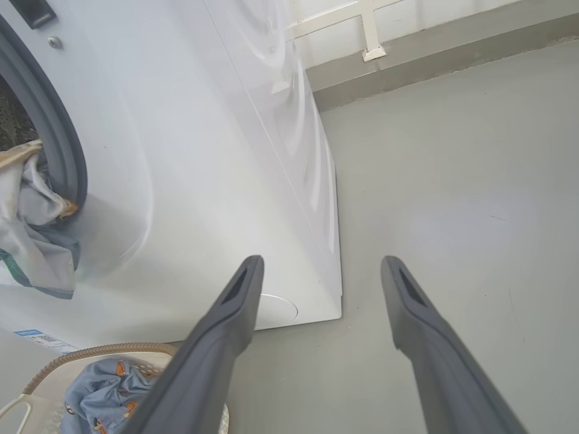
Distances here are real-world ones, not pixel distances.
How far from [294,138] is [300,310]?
0.733 feet

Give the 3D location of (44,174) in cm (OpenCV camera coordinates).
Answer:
(-22.4, -3.9, 28.0)

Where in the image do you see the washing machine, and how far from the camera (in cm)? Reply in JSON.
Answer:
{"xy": [198, 151], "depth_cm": 22.1}

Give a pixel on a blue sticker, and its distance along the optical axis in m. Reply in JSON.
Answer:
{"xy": [42, 339], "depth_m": 0.509}

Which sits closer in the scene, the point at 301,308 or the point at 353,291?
the point at 301,308

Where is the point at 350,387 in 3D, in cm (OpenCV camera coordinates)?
(7.6, 21.3, 36.4)

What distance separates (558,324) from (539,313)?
0.022 m

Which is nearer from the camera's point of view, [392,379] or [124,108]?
[124,108]

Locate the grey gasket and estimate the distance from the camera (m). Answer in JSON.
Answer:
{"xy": [63, 138], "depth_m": 0.244}

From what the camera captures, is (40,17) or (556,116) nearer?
(40,17)

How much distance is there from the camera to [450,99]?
0.669 meters

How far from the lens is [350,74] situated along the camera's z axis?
31.17 inches

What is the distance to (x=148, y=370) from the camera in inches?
15.36

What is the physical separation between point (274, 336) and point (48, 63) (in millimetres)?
407

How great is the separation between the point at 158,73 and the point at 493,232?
1.524 ft

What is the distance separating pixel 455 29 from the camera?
2.494ft

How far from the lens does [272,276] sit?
0.336m

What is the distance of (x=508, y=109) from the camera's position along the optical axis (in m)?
0.574

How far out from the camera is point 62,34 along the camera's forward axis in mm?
188

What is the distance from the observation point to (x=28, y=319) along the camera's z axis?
1.491 feet
